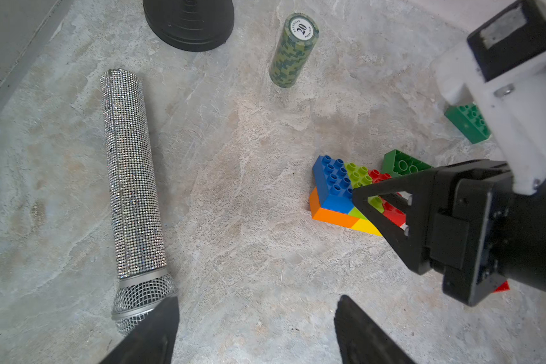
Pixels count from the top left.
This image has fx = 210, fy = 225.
(1) Robot, how far are your fingertips from the stand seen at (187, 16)?
A. 189 mm
B. 304 mm
Solution: B
(2) Do I correct left or right to get aligned with the microphone?
A. right
B. left
Solution: B
